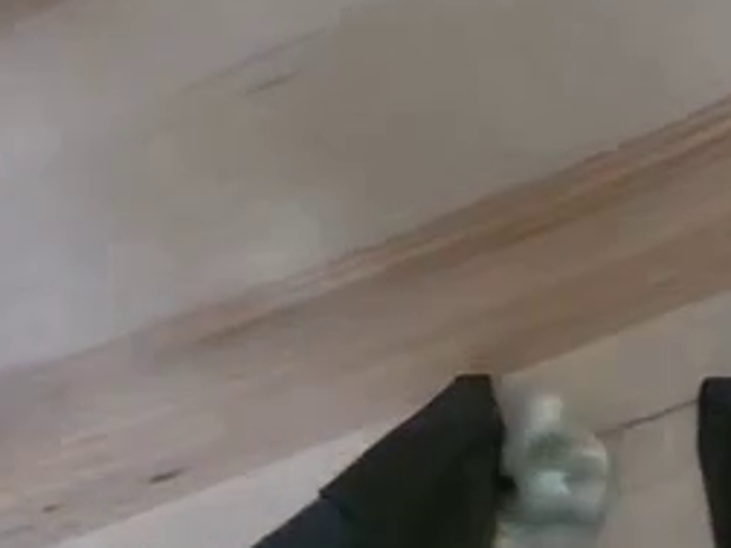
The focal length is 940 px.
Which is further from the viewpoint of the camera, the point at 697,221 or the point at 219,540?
the point at 219,540

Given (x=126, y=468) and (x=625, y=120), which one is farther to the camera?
(x=126, y=468)

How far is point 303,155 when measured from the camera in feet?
0.282

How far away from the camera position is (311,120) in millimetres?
84

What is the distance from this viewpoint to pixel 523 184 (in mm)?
82

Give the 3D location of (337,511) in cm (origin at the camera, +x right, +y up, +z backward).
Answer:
(-0.2, -1.8, -7.3)

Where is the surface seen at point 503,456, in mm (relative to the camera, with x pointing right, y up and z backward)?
(14, -18, -94)

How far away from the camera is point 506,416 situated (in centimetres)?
9.3

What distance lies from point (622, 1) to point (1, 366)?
0.230ft

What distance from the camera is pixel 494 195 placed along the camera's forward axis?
8.3 cm

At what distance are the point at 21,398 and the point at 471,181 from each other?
0.052 metres

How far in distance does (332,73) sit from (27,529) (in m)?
0.062

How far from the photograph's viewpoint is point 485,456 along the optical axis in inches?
3.44

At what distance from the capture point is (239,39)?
3.27 inches

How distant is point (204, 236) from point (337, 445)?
25mm

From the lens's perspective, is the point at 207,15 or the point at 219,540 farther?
the point at 219,540

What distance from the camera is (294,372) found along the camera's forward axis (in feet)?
0.309
